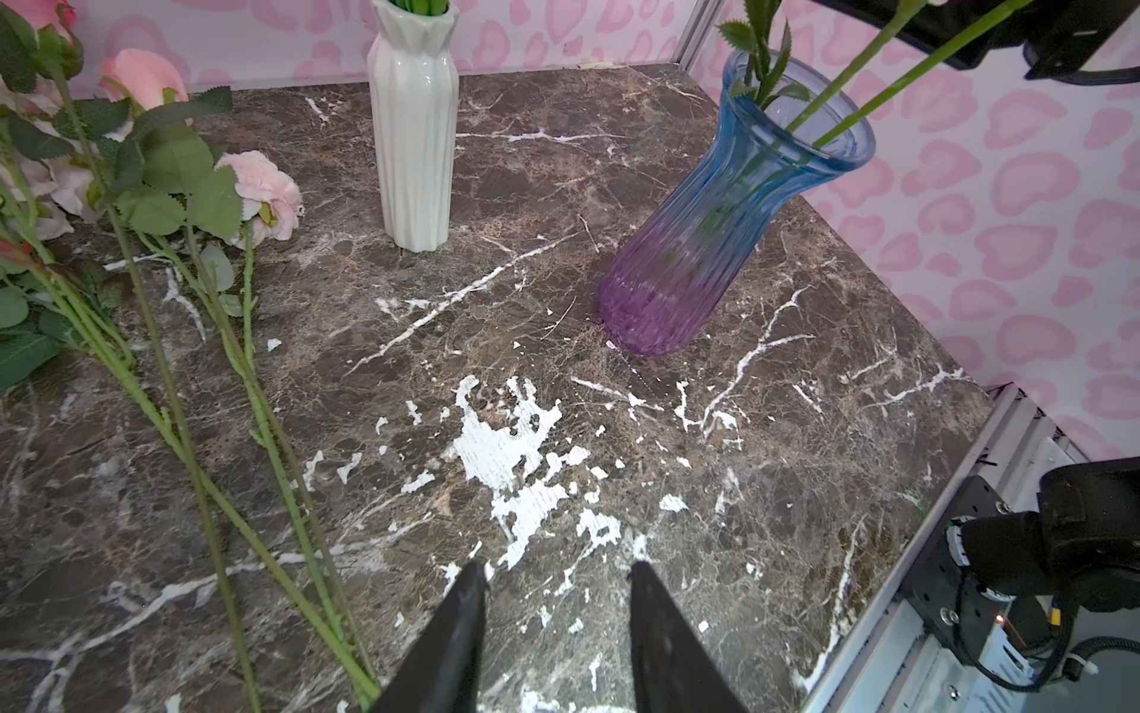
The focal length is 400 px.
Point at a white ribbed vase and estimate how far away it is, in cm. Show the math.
Position in the image: (414, 123)
Opposite edges: (373, 126), (456, 126)
Apparent size = 456 − 373 = 83 px
Real size ≈ 5.8 cm
Distance from the camera = focal length × real size / apparent size = 400 × 5.8 / 83 = 28.0 cm
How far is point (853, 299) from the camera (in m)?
0.548
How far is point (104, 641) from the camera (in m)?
0.212
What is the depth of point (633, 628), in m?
0.095
